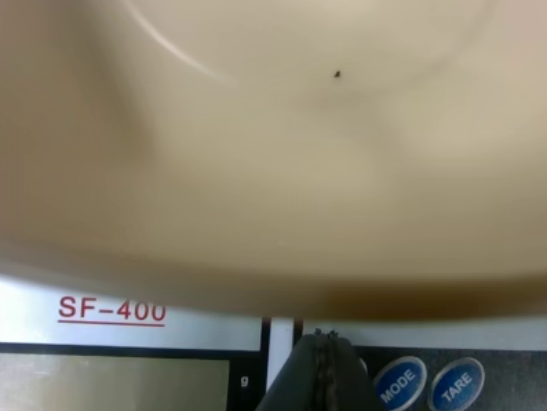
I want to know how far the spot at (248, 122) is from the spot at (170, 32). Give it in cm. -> Approximately 2.4cm
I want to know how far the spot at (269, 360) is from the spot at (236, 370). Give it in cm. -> Approximately 0.8cm
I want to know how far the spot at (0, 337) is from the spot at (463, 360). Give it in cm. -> Approximately 10.3cm
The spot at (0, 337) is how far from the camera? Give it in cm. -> Approximately 10.2cm
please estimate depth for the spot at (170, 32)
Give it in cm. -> Approximately 9.3cm
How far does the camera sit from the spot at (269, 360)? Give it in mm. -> Approximately 102mm
